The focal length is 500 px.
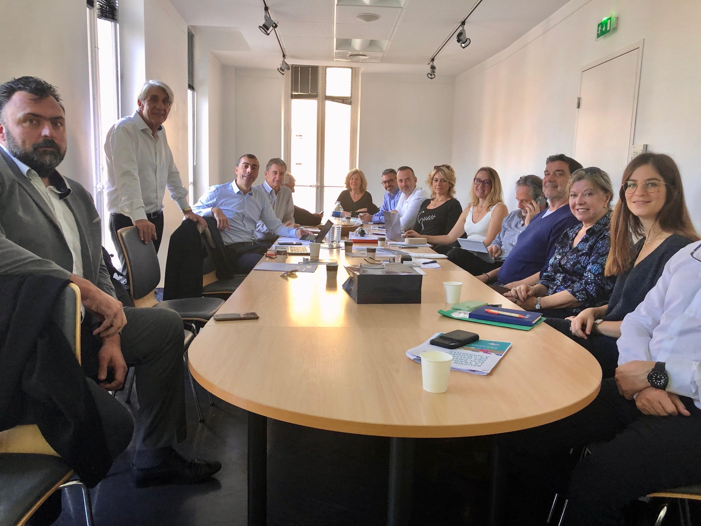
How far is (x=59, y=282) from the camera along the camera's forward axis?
1.29m

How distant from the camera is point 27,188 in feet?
5.72

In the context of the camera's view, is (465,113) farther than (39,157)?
Yes

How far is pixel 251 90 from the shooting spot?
9.30m

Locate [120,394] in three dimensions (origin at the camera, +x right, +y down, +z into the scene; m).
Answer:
(-1.30, 0.74, 2.85)

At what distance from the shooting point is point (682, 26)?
3672 millimetres

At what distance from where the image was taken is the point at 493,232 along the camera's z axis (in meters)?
4.40

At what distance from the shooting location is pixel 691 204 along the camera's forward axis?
368cm

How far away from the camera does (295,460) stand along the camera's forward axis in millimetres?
2189

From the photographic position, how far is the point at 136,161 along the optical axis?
11.2 ft

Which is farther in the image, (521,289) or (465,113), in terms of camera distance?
(465,113)

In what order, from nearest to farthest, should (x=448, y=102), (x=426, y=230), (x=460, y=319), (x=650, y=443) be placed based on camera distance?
(x=650, y=443)
(x=460, y=319)
(x=426, y=230)
(x=448, y=102)

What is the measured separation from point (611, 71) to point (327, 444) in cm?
424

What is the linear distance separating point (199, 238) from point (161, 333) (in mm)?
1326

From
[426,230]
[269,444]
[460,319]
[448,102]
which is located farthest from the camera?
[448,102]

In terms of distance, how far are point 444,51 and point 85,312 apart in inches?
271

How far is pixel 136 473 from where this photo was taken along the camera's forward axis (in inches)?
76.0

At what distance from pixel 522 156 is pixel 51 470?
643cm

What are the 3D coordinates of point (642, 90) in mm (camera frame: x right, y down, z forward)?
(2409, -1420, 4160)

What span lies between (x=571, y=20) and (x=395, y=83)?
4379mm

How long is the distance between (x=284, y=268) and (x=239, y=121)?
7.33 meters

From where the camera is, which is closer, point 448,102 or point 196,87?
point 196,87

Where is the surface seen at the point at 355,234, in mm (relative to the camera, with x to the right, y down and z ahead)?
(44, -245, 4414)
